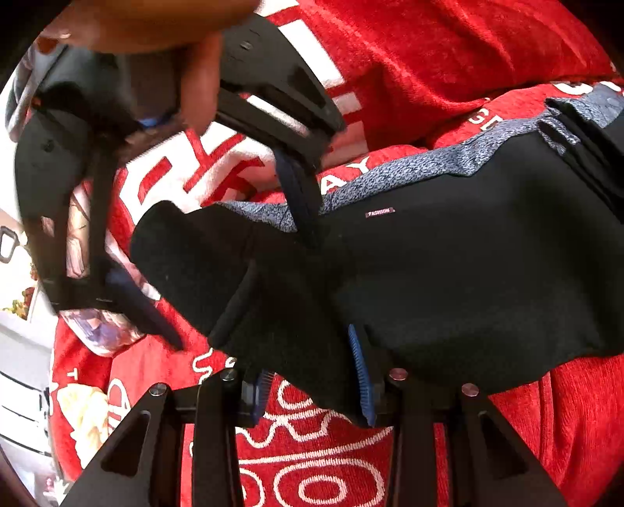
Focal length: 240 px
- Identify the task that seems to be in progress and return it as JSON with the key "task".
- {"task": "folding or arranging a piece of clothing"}
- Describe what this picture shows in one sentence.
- Black gripper jaws are around a black garment with a grey heathered band, spread over red fabric with white text and patterns, with part of a hand visible at the top.
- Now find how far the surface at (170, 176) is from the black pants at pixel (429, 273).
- It's about 12.1 inches.
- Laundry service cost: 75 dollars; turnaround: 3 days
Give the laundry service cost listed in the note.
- 75 dollars
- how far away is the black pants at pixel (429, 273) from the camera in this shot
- It's about 5.9 inches away.
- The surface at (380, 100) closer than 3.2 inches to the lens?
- no
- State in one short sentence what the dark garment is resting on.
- The dark garment is lying on red fabric with white lettering and designs.
